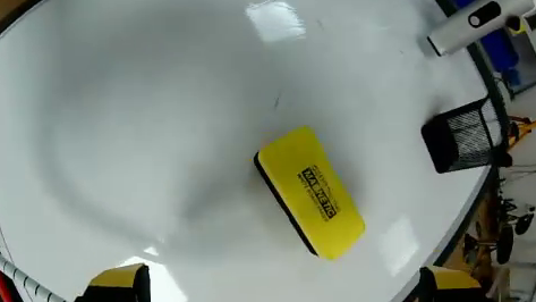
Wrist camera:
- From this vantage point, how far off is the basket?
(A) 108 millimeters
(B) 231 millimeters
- B
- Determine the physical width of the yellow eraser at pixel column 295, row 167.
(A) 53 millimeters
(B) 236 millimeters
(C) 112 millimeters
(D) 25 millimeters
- A
